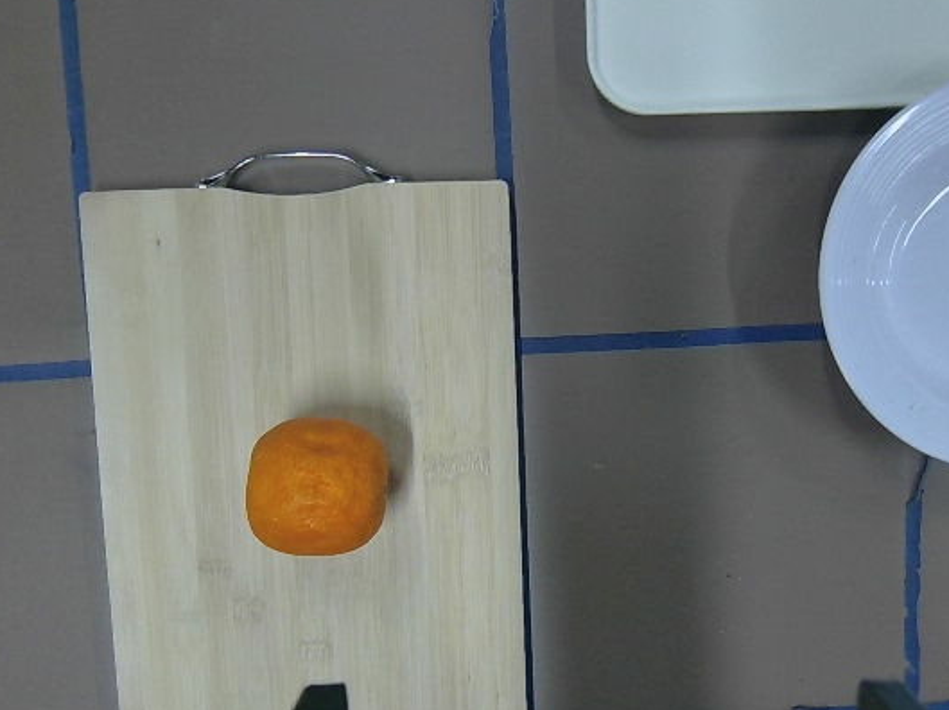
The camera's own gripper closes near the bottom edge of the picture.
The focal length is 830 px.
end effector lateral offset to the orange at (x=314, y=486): Left by 12 cm.
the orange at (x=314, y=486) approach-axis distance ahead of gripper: 27 cm.
